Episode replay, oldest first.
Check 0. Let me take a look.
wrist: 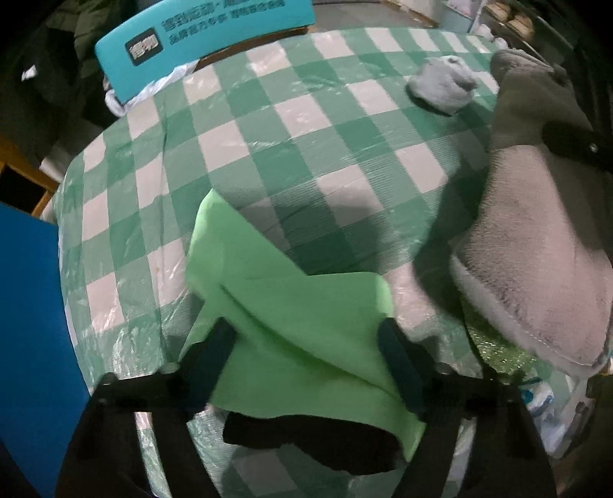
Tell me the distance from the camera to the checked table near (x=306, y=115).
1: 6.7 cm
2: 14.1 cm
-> 2
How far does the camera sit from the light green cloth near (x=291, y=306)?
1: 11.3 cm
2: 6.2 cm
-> 1
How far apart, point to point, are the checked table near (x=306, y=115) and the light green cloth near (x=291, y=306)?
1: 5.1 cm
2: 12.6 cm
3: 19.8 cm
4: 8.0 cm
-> 2
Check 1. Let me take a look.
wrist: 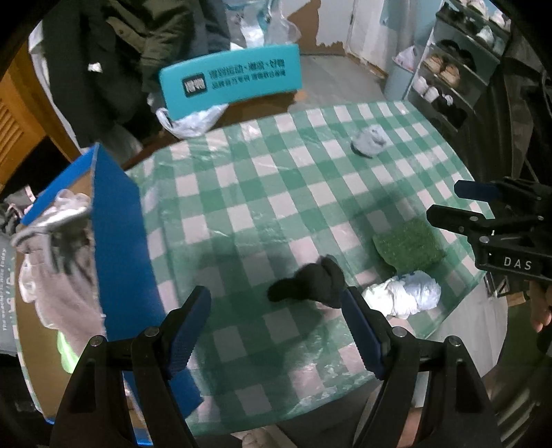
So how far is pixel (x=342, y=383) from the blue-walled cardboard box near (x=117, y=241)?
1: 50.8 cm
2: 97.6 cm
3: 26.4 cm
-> 3
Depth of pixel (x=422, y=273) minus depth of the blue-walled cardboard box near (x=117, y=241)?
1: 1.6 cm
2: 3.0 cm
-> 2
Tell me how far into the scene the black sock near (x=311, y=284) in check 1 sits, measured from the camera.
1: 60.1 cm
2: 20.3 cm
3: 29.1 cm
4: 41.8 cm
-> 2
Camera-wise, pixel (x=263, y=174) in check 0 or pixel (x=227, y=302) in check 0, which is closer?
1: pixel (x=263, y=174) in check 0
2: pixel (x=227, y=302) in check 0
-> 2
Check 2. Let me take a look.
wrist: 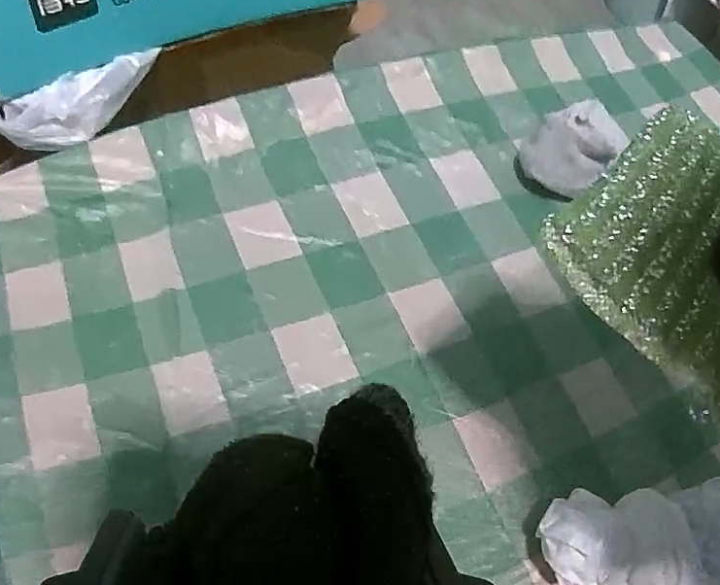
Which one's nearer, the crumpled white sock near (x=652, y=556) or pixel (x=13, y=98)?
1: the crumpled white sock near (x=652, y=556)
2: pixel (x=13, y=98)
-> 1
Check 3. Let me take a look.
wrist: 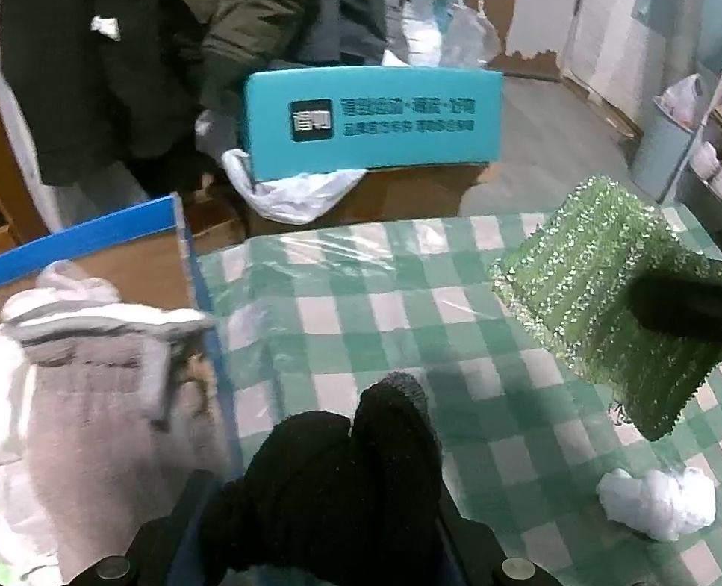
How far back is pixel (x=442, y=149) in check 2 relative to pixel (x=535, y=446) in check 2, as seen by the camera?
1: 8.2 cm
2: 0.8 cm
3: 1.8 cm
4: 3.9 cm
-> 1
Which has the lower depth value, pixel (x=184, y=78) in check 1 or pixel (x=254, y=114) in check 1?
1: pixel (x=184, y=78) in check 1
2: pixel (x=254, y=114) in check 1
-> 1
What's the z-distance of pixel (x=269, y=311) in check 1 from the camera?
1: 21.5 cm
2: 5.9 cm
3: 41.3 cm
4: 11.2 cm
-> 1
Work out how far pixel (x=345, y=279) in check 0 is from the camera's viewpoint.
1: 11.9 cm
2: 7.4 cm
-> 1
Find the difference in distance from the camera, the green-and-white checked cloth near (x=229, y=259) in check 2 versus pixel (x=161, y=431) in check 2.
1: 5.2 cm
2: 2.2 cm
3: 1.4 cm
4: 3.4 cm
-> 1
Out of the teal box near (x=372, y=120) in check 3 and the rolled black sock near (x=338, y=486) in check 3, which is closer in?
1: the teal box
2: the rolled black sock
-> 2
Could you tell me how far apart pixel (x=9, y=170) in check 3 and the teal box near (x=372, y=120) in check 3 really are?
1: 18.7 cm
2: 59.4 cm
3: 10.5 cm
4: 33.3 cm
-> 2
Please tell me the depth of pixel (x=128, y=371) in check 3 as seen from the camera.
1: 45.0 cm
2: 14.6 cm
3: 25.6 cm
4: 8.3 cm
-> 2
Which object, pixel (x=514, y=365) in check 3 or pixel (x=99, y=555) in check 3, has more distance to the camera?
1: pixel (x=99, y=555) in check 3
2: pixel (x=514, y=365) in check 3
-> 2
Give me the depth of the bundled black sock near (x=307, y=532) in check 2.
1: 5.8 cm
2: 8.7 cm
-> 2
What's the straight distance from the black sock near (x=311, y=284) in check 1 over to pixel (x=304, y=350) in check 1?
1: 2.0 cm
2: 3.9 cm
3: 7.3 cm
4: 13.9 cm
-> 3
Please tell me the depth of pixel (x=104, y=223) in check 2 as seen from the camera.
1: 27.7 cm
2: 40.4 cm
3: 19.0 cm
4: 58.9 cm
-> 1
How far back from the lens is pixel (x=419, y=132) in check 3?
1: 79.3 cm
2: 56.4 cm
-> 2
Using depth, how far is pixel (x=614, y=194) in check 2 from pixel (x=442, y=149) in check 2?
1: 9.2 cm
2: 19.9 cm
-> 2
